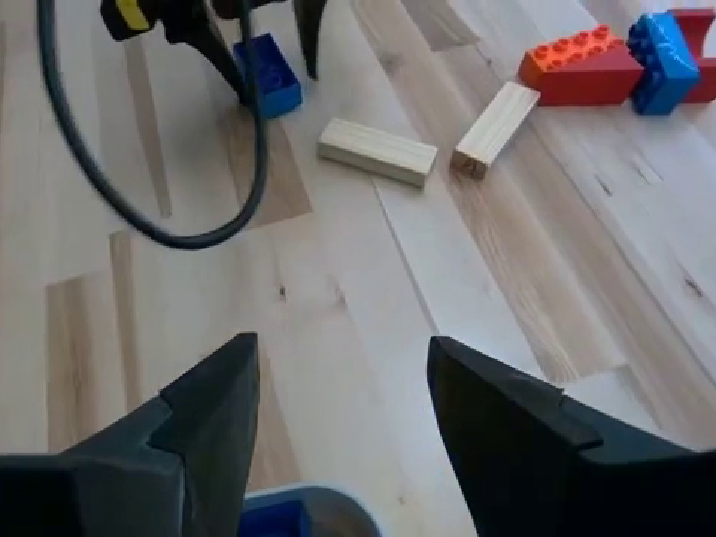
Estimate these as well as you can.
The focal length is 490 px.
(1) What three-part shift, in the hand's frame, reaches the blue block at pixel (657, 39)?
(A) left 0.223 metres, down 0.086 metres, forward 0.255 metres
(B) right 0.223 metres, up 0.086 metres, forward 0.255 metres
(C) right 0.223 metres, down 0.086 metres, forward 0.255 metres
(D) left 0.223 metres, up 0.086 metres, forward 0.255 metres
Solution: B
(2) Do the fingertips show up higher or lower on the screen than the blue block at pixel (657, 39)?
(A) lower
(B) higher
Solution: A
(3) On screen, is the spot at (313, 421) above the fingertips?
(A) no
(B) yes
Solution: A
